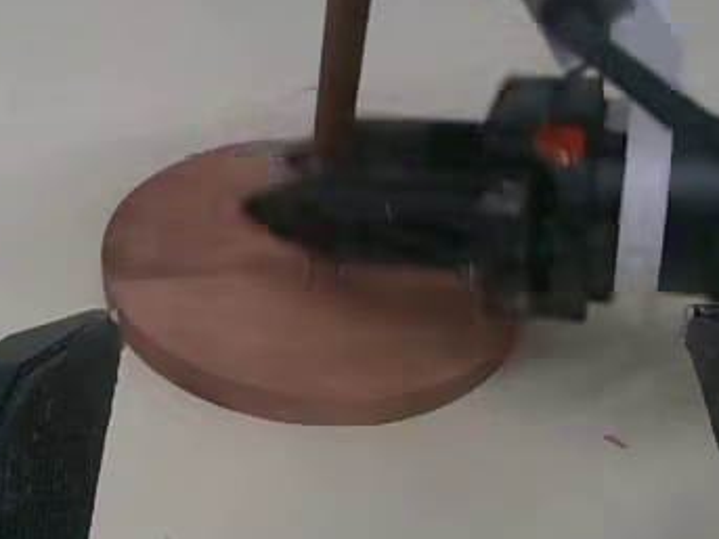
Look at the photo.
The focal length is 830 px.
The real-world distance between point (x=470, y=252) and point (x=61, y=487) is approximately 14.4 centimetres.
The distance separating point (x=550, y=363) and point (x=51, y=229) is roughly 17.0 centimetres.
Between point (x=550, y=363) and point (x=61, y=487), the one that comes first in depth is point (x=61, y=487).
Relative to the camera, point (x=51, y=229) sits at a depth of 27.9 centimetres.
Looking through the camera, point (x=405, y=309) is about 25.5 centimetres away.
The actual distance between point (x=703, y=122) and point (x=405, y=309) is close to 10.7 centimetres.
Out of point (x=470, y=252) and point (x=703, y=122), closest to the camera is point (x=703, y=122).
